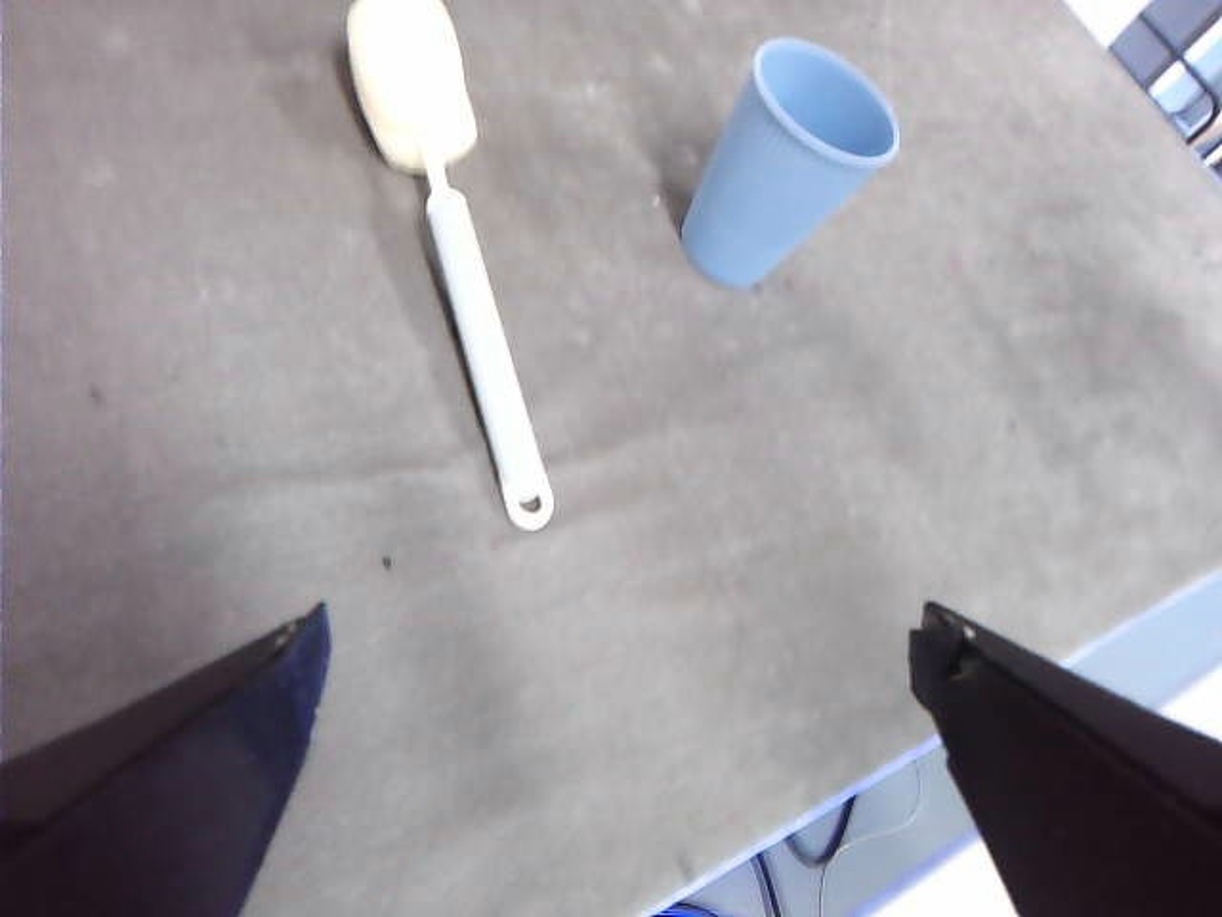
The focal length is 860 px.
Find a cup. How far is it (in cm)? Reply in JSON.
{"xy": [778, 132], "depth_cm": 39.7}
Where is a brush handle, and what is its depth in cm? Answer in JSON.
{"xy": [482, 333], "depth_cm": 38.1}
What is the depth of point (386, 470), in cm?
35.5
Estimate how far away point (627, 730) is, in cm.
34.1
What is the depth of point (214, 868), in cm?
10.0
